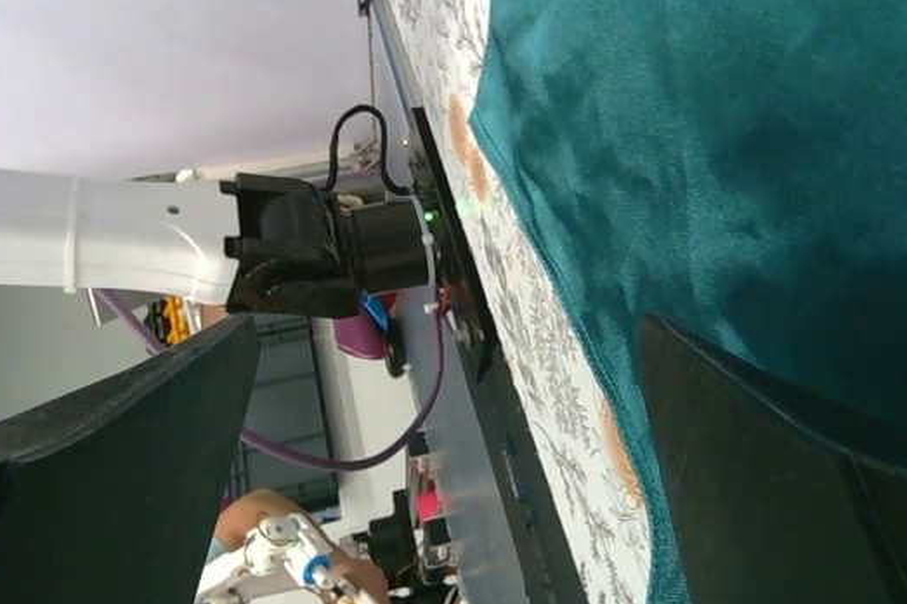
fingertips to the cloth seen at (737, 118) along approach axis: 2.6cm
lateral correction for the cloth seen at (737, 118): Right
